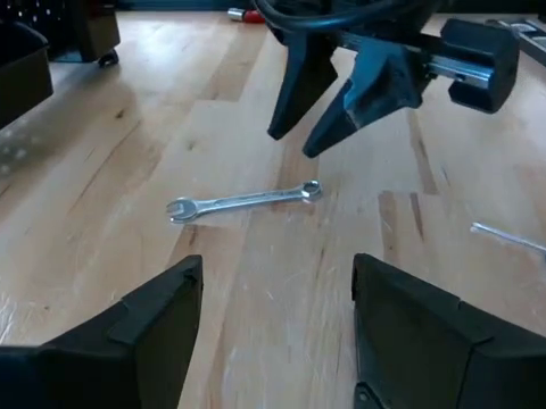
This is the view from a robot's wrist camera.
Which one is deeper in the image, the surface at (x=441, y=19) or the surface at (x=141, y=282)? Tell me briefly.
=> Looks like the surface at (x=441, y=19).
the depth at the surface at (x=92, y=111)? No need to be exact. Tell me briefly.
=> Estimated at 37 cm.
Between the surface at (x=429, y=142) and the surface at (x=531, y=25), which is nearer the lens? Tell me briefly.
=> The surface at (x=429, y=142) is the nearer one.
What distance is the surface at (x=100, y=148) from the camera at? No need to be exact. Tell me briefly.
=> It's about 32 cm away.
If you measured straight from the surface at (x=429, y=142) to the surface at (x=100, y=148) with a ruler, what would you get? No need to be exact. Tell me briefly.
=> Best guess: 29 cm.
